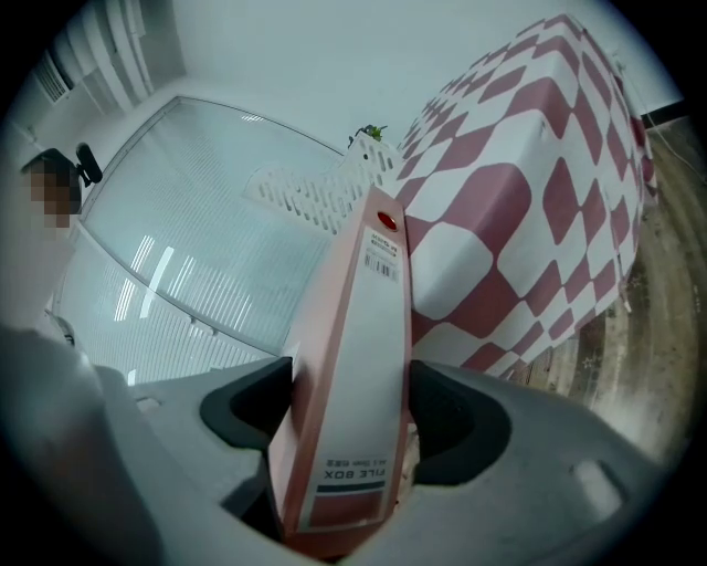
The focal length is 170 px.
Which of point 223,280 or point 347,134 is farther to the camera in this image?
point 347,134

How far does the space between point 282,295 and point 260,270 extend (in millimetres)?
140

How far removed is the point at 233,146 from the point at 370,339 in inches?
43.51

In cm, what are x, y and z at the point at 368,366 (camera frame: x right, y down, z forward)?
(0.8, 4.3, 7.5)

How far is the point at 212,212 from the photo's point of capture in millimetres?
579

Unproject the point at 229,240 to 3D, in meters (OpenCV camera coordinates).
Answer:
(-0.514, -0.159, 0.601)

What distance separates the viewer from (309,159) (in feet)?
2.554

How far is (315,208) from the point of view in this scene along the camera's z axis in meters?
0.371

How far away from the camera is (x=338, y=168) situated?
34.7cm

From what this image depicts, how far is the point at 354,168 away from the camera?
1.143 ft

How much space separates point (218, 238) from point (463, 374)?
0.831 meters

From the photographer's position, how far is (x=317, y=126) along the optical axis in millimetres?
788

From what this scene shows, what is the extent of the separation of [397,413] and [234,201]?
34.65 inches

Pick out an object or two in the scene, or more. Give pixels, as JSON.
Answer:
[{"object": "printed label", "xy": [357, 477]}]

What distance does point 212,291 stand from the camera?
55.6cm

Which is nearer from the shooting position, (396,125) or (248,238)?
(248,238)

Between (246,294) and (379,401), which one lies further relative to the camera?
(246,294)

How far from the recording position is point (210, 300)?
549 mm
